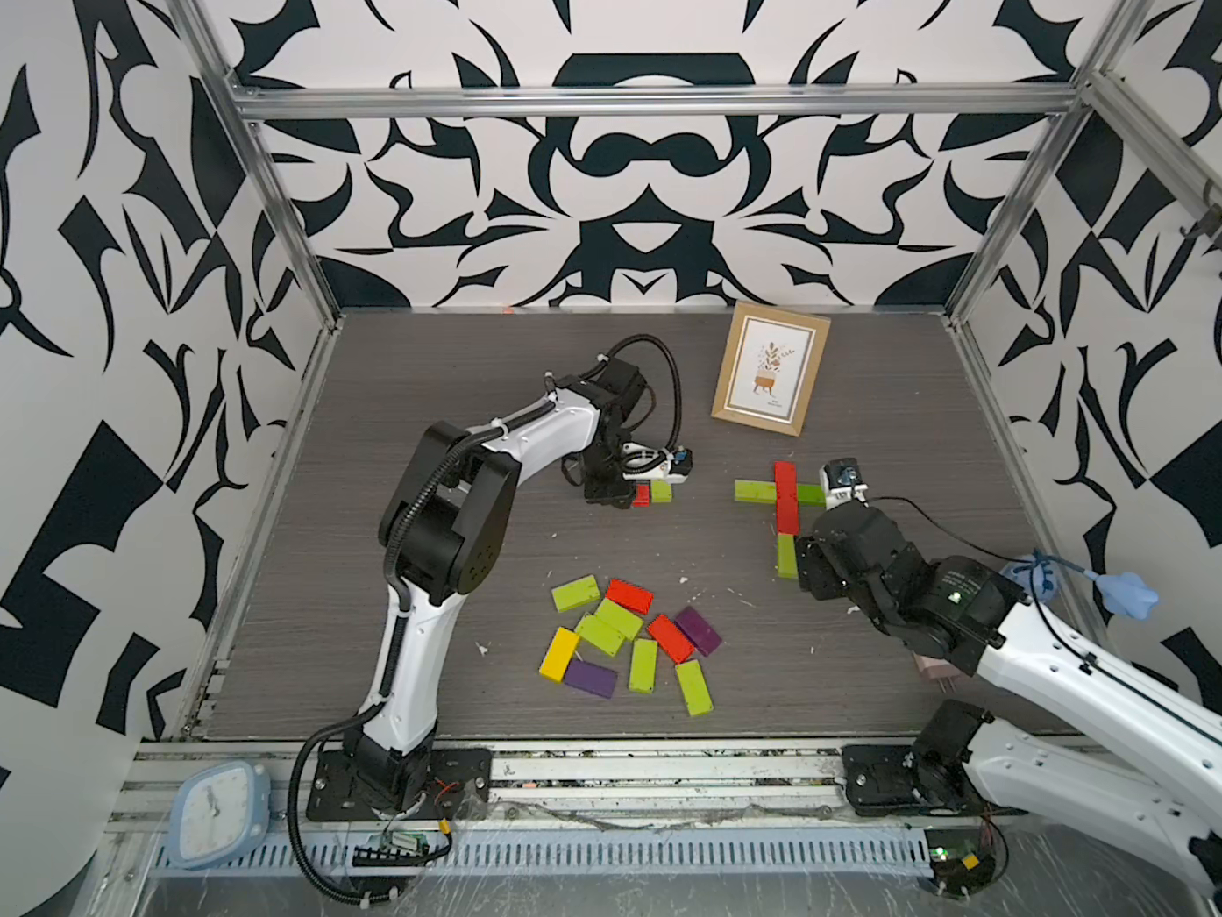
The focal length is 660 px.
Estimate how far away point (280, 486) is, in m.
1.045
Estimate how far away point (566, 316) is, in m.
1.253
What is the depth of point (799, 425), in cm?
104.4
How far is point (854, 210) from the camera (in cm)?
112.3
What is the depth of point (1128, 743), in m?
0.465
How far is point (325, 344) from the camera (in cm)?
124.7
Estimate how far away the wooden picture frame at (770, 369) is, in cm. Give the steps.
Physical size: about 18.8 cm
Opposite edges: (757, 427), (783, 311)
Size in the image = sqrt((783 - 757)^2 + (427 - 311)^2) = 119 px
Distance from the camera = focal length * physical size / size in the image = 660 * 18.8 / 119 = 104.3 cm
